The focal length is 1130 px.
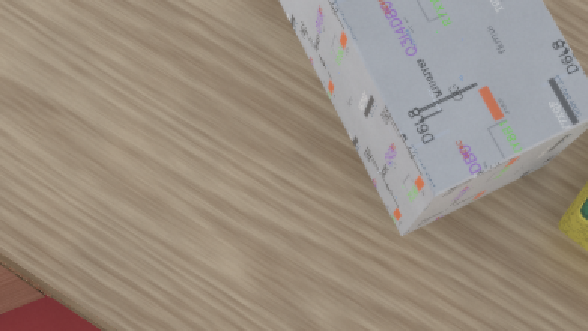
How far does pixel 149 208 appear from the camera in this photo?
0.43m

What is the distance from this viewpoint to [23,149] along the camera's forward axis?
1.425 ft

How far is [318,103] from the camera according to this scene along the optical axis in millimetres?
444

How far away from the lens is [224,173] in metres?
0.44

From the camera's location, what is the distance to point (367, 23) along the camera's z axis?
370 mm

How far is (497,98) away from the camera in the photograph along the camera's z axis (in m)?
0.37
